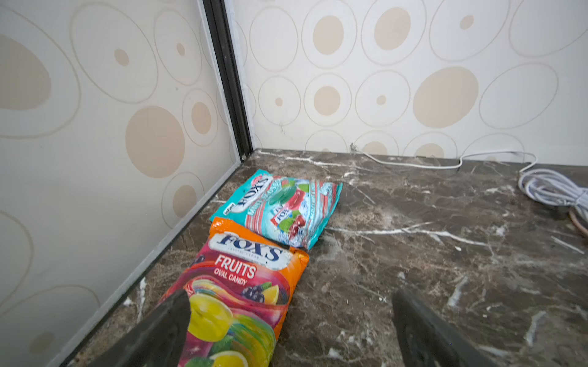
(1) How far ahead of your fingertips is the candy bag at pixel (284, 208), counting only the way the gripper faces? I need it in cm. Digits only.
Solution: 17.2
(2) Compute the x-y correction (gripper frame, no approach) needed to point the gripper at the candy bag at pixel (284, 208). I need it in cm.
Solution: left 0.6, down 6.4
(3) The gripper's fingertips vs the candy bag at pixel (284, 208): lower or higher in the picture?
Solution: lower
